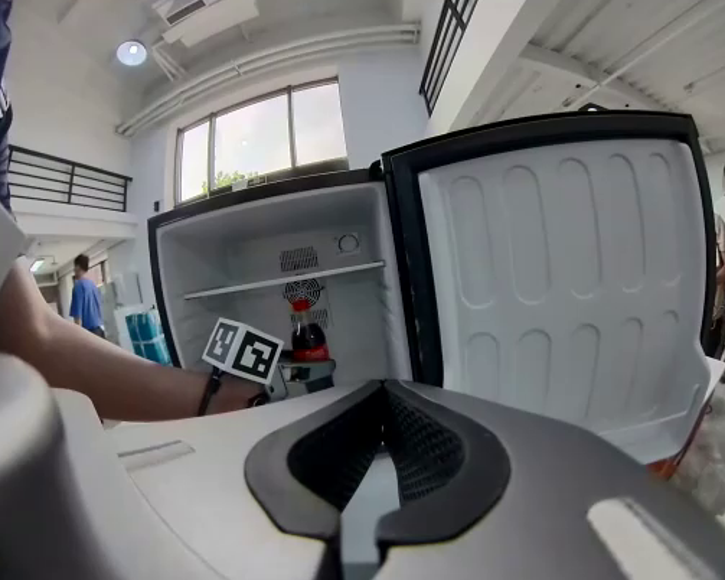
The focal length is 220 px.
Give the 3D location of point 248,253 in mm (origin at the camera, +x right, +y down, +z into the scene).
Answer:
(-272, -85, 489)

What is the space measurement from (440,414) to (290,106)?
4617 millimetres

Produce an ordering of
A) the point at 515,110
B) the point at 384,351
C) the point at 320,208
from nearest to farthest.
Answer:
the point at 320,208 < the point at 384,351 < the point at 515,110

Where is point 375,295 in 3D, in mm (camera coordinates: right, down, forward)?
(30, 12, 511)

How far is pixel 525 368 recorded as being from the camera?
0.208 metres

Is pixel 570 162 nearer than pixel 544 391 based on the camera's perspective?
Yes

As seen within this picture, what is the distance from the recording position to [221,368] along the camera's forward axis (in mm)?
243

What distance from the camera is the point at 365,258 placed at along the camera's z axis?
49.8 centimetres

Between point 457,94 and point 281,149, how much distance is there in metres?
2.877

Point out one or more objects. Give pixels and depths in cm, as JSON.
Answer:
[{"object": "bottle", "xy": [304, 334], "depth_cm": 37.7}]

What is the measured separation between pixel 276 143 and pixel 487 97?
3.292 metres

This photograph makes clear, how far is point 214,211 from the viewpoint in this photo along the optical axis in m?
0.280

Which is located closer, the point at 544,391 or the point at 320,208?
the point at 544,391

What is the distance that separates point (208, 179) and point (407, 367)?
184.29 inches

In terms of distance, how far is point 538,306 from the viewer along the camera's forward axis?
0.191 metres

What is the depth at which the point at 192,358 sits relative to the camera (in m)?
0.326

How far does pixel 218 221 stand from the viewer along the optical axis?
30.7 cm

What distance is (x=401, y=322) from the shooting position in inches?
12.04
